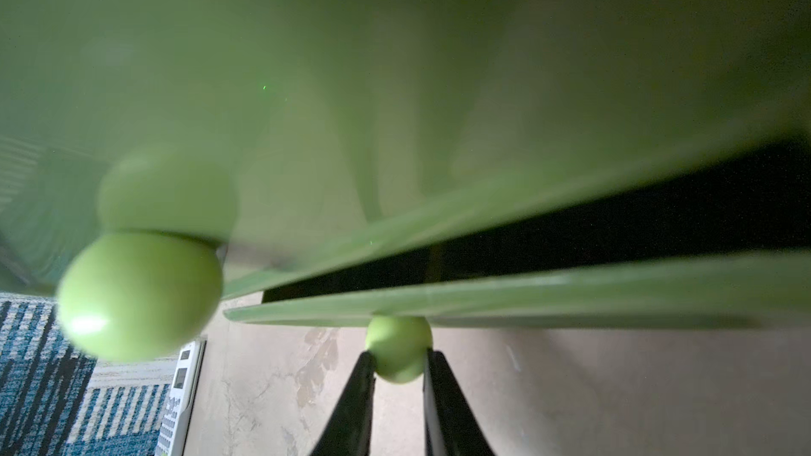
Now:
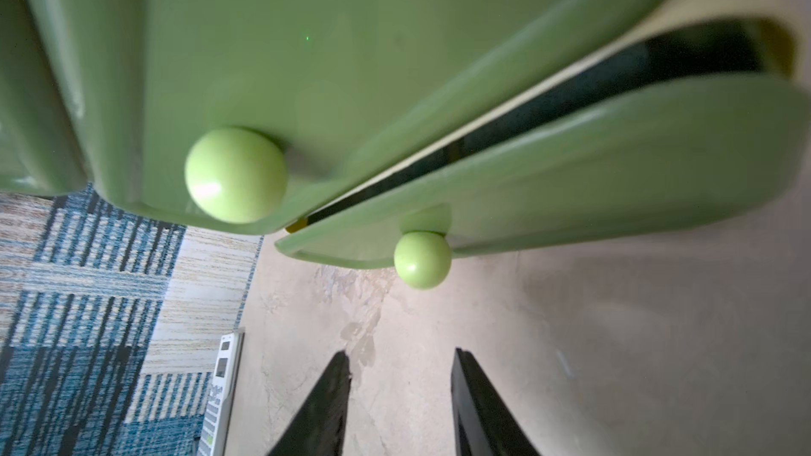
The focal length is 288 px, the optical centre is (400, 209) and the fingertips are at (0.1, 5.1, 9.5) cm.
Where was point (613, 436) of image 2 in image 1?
[554, 426]
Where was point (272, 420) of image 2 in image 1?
[232, 432]
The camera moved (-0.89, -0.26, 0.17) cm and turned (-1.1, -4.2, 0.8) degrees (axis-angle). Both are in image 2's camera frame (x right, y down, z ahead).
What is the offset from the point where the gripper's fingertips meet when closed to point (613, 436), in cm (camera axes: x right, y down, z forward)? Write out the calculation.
In image 1: (554, 426)
Lens distortion: small
Without the rotation = (554, 426) rotated by (1.1, 4.2, -0.8) degrees = (583, 424)
Shift in x = 583 - 613 = -30 px
Pixels from centre = 583 - 400 = 183 px
Depth = (focal length × move right - pixels from centre × move ahead) / shift = (288 × (-0.89) - 183 × 0.17) / (-30) = (-256.32 - 31.11) / (-30) = -287.43 / (-30) = 9.6 cm
Right of the camera ≈ 7.1 cm
Down from the camera ≈ 7.0 cm
Offset = (right, down, depth) - fingertips = (7.1, 7.0, 9.6) - (0.1, 5.1, 9.5) = (7.0, 1.9, 0.1) cm
If I closed now, would that point be between the fingertips? no
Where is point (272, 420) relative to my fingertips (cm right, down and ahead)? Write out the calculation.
In image 1: (232, 432)
Lens distortion: small
Without the rotation = (232, 432) rotated by (1.1, 4.2, -0.8) degrees = (264, 417)
Shift in x = 264 - 272 = -8 px, too small to triangulate
Depth by eye ≈ 28.4 cm
Right of the camera ≈ -12.7 cm
Down from the camera ≈ 19.5 cm
Offset = (right, down, depth) - fingertips = (-12.7, 19.5, 28.4) - (0.1, 5.1, 9.5) = (-12.8, 14.4, 18.9) cm
If I closed now, would that point be between the fingertips? no
